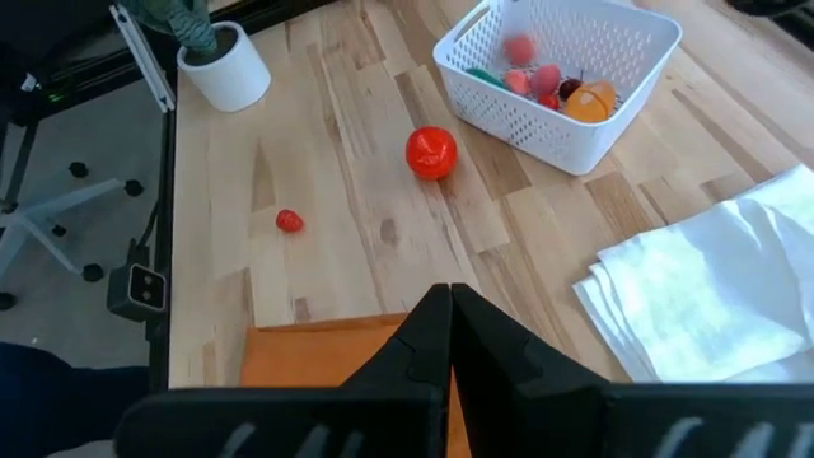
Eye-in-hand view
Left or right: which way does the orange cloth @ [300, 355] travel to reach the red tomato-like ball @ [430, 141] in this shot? right
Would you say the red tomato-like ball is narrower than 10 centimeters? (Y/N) Y
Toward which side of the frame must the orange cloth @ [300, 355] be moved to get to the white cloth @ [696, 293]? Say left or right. right
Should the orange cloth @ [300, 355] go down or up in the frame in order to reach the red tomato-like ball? up
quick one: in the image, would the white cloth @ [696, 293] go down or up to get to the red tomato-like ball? up
